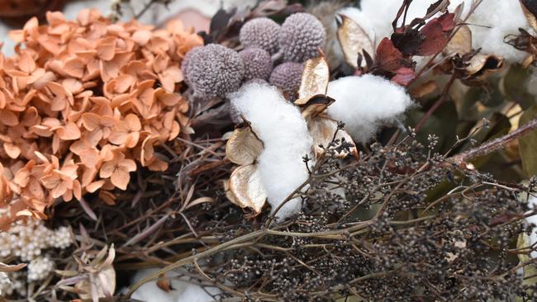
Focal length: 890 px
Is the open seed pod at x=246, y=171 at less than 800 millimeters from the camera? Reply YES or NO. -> YES
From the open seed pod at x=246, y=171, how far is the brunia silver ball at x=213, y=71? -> 42 millimeters
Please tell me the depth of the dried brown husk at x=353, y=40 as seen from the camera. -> 347 millimeters
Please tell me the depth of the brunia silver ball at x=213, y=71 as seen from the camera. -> 331 millimeters
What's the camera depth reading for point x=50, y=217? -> 341 millimeters
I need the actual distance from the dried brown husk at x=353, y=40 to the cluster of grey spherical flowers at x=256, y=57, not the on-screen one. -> 39 millimeters
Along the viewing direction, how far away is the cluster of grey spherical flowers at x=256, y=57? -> 340 millimeters
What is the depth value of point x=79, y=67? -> 341 millimeters
